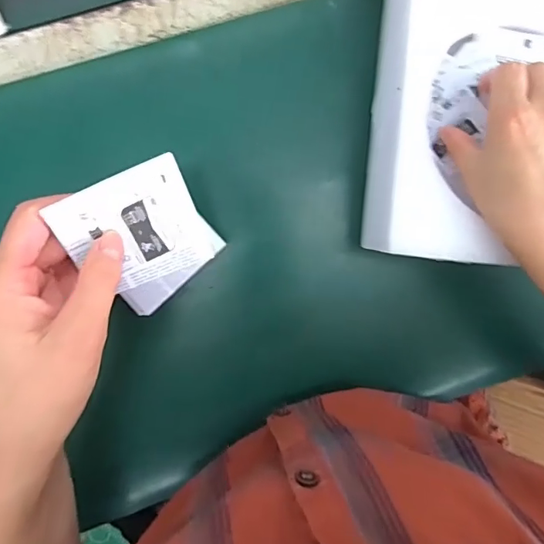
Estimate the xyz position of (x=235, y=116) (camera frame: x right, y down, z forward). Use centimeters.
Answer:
(-3.1, -13.6, 39.9)

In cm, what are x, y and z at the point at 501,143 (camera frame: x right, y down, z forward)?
(14.1, -8.1, 29.1)

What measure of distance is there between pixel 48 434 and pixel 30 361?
3.9 cm

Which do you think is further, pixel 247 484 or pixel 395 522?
pixel 247 484

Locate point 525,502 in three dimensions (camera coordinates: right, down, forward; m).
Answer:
(0.137, 0.121, 0.290)

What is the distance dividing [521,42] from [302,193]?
208 millimetres

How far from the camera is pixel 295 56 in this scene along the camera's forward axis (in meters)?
0.38

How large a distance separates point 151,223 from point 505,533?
231mm

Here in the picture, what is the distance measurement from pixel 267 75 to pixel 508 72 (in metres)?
0.19

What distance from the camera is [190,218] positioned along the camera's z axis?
286mm

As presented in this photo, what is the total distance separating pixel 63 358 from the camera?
0.810 feet

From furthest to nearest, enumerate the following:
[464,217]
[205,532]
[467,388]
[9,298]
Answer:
[467,388] > [464,217] > [205,532] > [9,298]

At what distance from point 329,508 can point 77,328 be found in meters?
0.15

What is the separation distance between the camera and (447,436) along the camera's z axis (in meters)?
0.33

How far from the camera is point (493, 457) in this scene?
315mm

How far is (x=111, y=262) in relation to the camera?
0.861 feet

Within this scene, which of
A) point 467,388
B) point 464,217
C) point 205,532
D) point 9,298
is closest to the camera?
point 9,298

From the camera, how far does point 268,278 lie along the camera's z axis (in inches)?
17.34

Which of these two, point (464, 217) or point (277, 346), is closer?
point (464, 217)

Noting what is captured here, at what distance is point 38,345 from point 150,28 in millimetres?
265

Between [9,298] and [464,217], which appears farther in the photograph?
[464,217]

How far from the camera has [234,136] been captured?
405mm

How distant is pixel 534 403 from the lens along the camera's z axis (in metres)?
0.49
